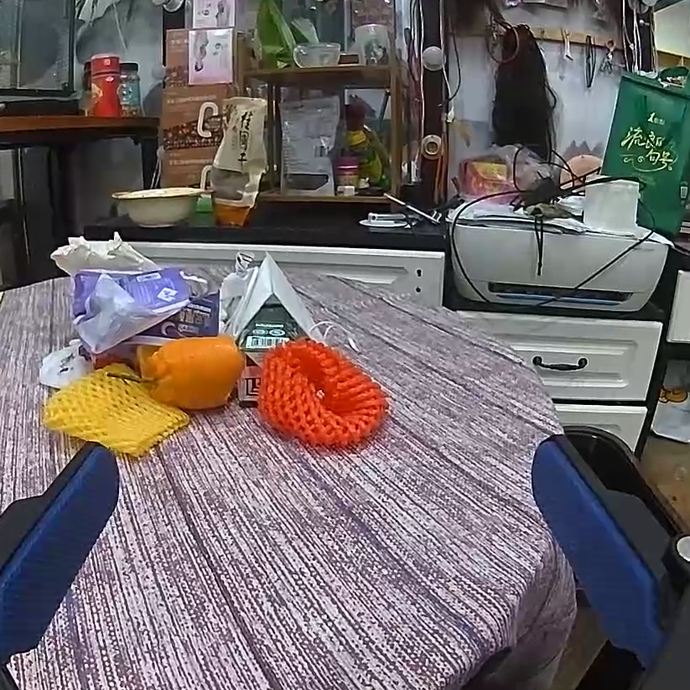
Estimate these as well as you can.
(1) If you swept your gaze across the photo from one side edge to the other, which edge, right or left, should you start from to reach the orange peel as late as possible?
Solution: Right.
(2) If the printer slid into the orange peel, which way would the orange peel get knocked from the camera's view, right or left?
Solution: Left.
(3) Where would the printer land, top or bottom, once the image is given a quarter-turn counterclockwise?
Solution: Top.
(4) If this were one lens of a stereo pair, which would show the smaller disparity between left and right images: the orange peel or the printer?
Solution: The printer.
